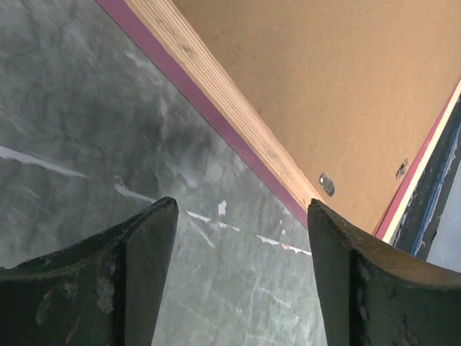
How much further along its pointing direction must the tool tip go to reach the level of the board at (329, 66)?
Answer: About 10.0 centimeters
How far apart sideways are the gripper tips and the board, and in what direction?
Answer: 5.3 centimeters right
